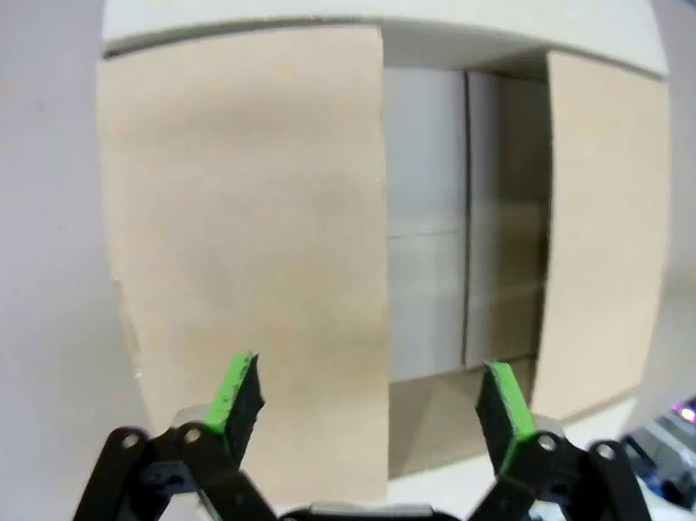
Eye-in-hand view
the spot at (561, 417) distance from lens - 25.2 centimetres
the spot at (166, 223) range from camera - 16.6 centimetres
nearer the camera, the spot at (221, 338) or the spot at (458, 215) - the spot at (221, 338)
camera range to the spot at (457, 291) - 32.1 centimetres
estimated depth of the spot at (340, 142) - 17.4 centimetres
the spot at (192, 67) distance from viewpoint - 15.2 centimetres
